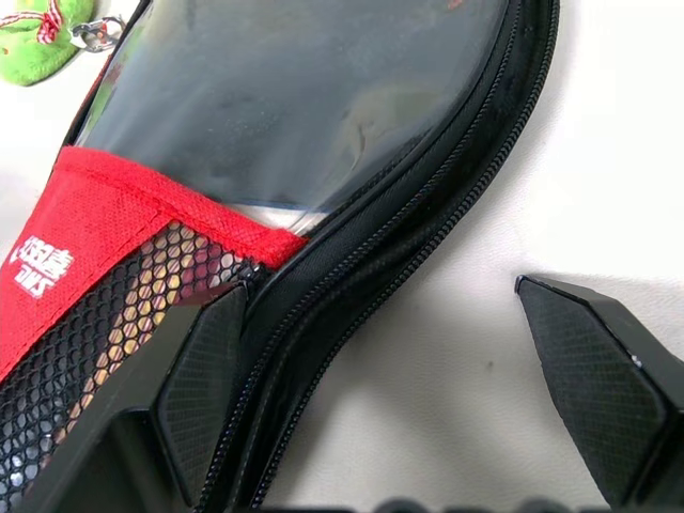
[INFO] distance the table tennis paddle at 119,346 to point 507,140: 12cm
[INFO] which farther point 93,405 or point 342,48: Point 342,48
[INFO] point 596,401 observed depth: 7cm
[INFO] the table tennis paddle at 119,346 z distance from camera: 11cm
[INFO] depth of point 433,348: 10cm
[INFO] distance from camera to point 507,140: 11cm
